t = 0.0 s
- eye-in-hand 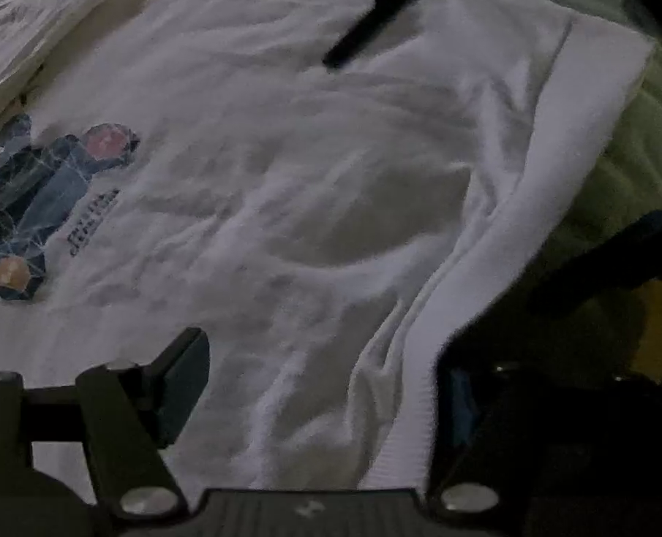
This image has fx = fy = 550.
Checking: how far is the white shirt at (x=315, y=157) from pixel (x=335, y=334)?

My estimate is 3.2 inches.

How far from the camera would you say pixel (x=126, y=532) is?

2.2 inches from the camera.

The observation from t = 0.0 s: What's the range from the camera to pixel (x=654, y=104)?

It's 8.2 inches away.

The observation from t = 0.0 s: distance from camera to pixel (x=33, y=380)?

That's 7.7 inches.

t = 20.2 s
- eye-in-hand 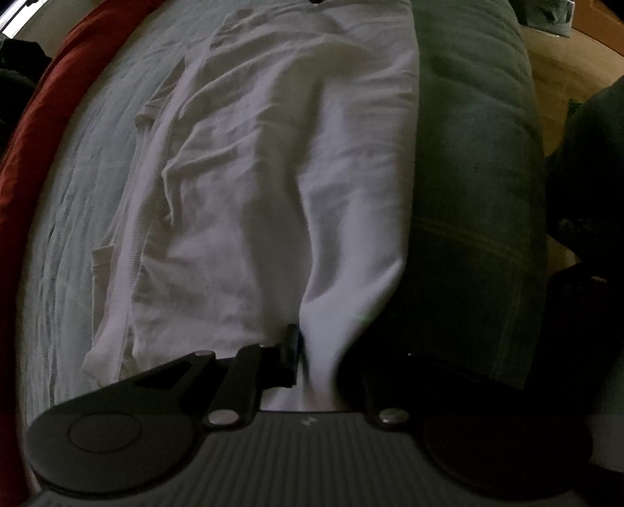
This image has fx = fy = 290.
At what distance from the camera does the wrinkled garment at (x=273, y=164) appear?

Approximately 6.4 inches.

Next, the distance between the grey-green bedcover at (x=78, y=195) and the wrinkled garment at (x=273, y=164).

Approximately 12.5 inches.

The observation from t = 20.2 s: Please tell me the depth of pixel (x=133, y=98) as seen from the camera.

The camera is 11.5 inches from pixel (x=133, y=98).

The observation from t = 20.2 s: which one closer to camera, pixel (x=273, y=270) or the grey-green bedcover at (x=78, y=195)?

I'd say pixel (x=273, y=270).

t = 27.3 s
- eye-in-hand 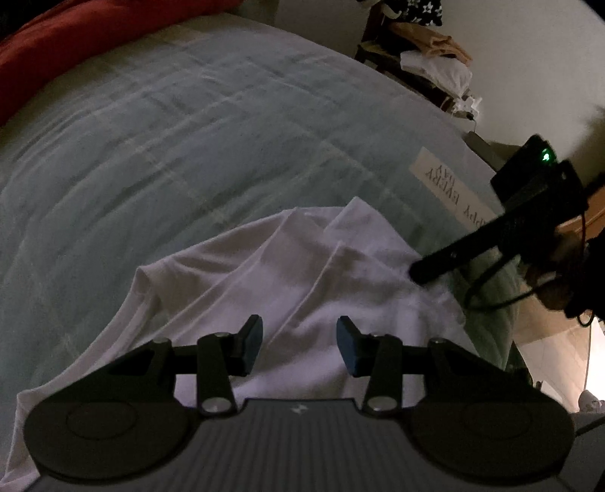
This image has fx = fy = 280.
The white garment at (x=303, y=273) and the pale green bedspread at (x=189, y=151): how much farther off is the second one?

Around 1.8 inches deeper.

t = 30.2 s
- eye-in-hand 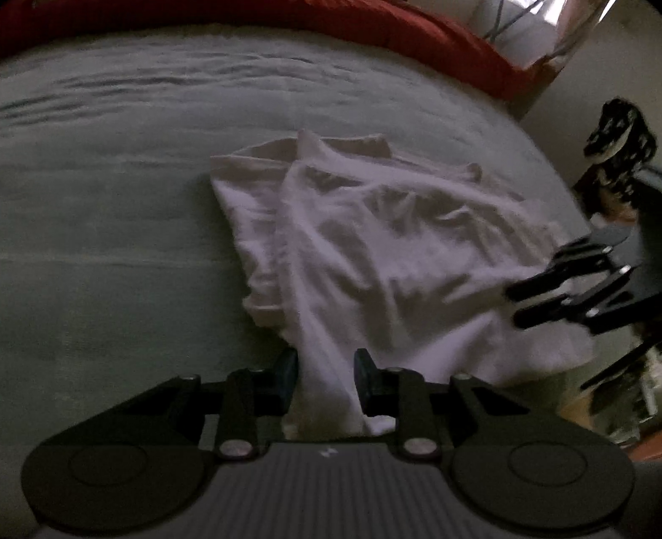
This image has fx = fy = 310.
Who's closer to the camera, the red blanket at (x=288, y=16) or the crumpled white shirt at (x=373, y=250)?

It's the crumpled white shirt.

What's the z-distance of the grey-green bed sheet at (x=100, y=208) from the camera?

Close to 7.0 inches.

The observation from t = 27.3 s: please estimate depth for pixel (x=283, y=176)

About 10.0 inches.

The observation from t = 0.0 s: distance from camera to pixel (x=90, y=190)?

Looks like 9.5 inches.

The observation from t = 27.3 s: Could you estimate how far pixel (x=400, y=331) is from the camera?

I'd say 7.2 inches.

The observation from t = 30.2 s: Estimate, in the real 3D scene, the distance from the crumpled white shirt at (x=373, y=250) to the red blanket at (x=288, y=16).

Estimated: 22.2 inches.

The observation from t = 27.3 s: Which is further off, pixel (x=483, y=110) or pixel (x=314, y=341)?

Pixel (x=483, y=110).

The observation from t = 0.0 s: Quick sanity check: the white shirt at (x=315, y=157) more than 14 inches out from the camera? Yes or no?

No

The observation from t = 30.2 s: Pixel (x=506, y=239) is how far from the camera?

11.0 inches.

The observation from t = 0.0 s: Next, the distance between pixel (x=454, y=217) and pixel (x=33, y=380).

That's roughly 7.1 inches.

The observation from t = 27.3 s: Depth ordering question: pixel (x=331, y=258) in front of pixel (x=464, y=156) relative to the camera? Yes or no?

Yes

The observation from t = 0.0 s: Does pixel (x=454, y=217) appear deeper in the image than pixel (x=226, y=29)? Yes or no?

No

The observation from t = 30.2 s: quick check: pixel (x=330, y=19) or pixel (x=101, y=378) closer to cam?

Pixel (x=101, y=378) is closer.

